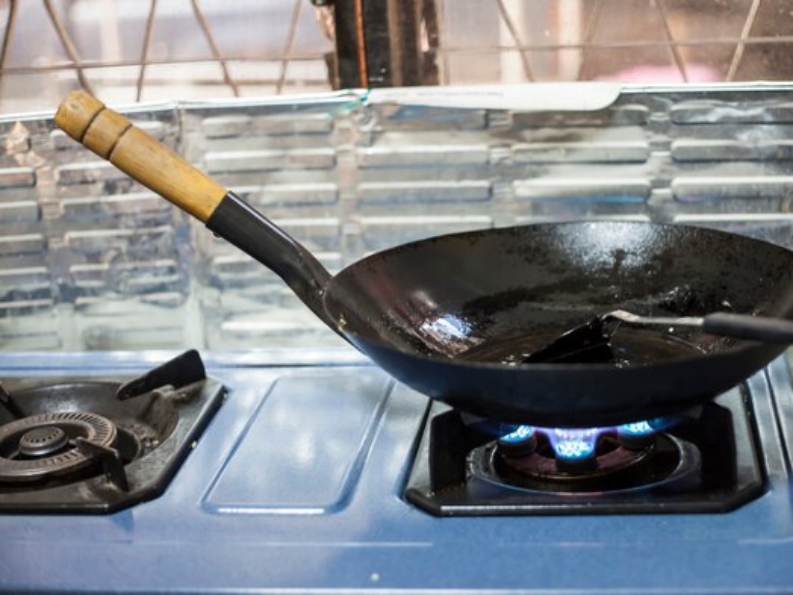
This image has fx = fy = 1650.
the black wok at <516, 299>/the wok rim at <600, 370> farther from lens: the black wok
the black wok at <516, 299> tip-to-tip length: 21.9 inches
length (the gas burner at <590, 465>): 9.2 inches
